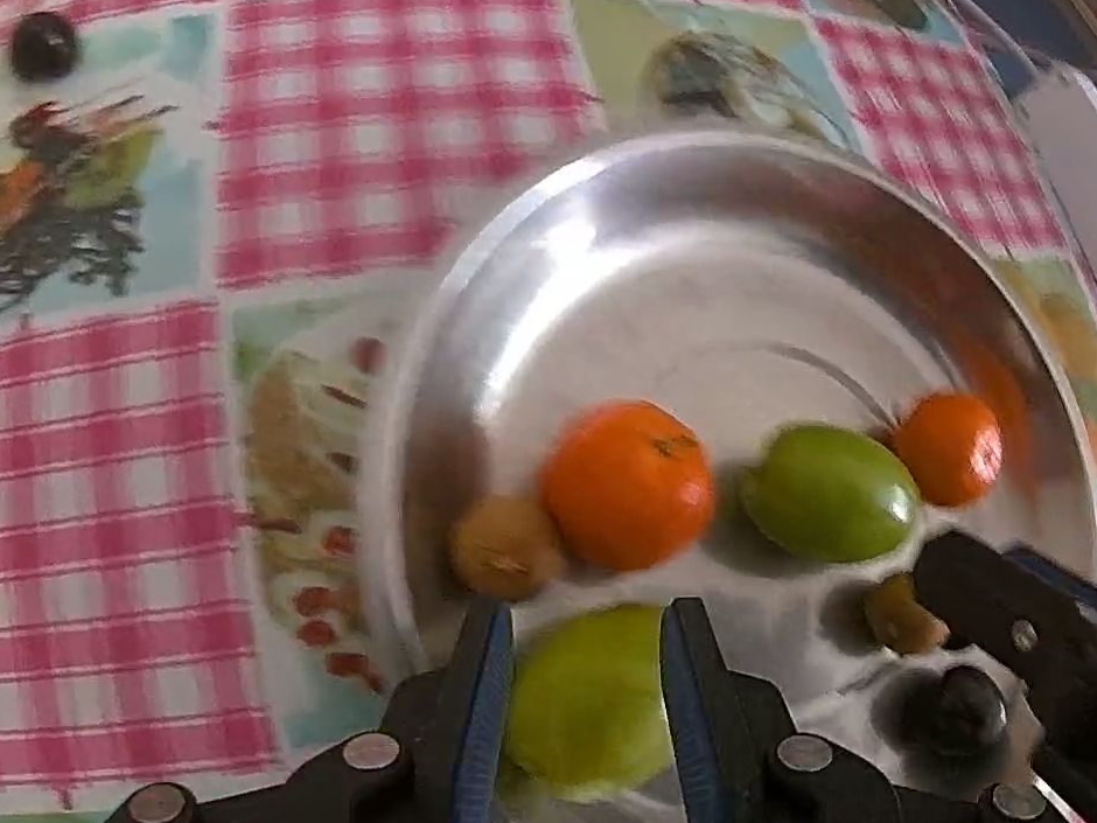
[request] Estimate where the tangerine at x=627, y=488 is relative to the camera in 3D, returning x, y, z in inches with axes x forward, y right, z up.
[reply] (6.2, 0.4, -0.5)
